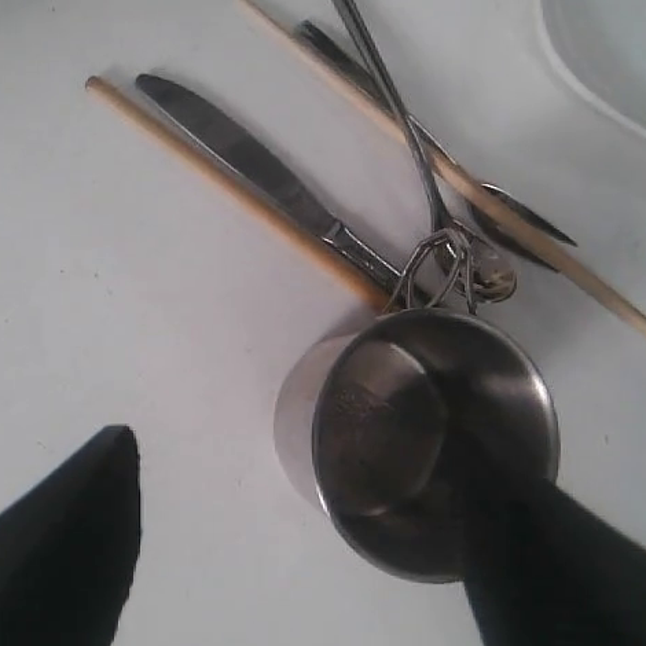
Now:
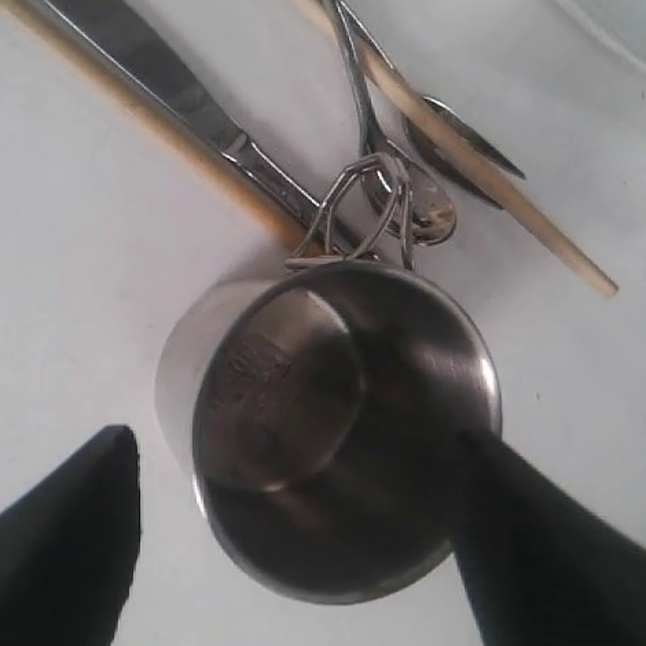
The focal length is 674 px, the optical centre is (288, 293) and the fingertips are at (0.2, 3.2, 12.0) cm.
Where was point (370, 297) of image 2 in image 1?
[443, 343]
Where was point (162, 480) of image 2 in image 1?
[281, 503]
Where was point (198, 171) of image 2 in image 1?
[301, 251]
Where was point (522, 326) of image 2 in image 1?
[585, 374]
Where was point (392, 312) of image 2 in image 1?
[462, 353]
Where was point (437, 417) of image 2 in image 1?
[507, 438]
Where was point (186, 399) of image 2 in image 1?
[304, 421]
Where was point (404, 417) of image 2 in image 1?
[480, 442]
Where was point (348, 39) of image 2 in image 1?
[417, 144]
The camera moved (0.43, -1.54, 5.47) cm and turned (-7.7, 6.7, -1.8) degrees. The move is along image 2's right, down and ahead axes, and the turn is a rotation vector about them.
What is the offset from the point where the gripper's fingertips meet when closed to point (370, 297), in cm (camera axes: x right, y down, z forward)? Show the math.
In image 1: (443, 343)
Lens distortion: small
With the camera's turn undone = (443, 343) rotated by (7.7, -6.7, 1.8) degrees = (361, 256)
Disparity in y = 256 − 297 = -41 px
Pixels from centre = 256 − 293 = -37 px
Depth = (focal length × move down − pixels from centre × move ahead) / disparity = (674 × (-1.54) − (-37) × 5.47) / (-41) = (-1037.96 − (-202.39)) / (-41) = -835.57 / (-41) = 20.4 cm
Right of the camera = (x − centre x) × depth / focal length = (370 − 288) × 20.4 / 674 = 2.5 cm
Down from the camera = (y − centre y) × depth / focal length = (297 − 293) × 20.4 / 674 = 0.1 cm
From the fingertips = (right, down, depth) − fingertips = (2.5, 0.1, 20.4) − (0.2, 3.2, 12.0) = (2.3, -3.1, 8.4) cm
Between the fingers? no
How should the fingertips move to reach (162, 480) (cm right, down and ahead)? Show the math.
In image 1: (281, 503)
Lens distortion: small
With the camera's turn undone = (281, 503) rotated by (7.7, -6.7, 1.8) degrees = (198, 407)
Disparity in y = 407 − 480 = -73 px
Pixels from centre = 407 − 293 = 114 px
Depth = (focal length × move down − pixels from centre × move ahead) / disparity = (674 × (-1.54) − 114 × 5.47) / (-73) = (-1037.96 − 623.58) / (-73) = -1661.54 / (-73) = 22.8 cm
Right of the camera = (x − centre x) × depth / focal length = (162 − 288) × 22.8 / 674 = -4.3 cm
Down from the camera = (y − centre y) × depth / focal length = (480 − 293) × 22.8 / 674 = 6.3 cm
From the fingertips = (right, down, depth) − fingertips = (-4.3, 6.3, 22.8) − (0.2, 3.2, 12.0) = (-4.5, 3.1, 10.8) cm
Between the fingers? no
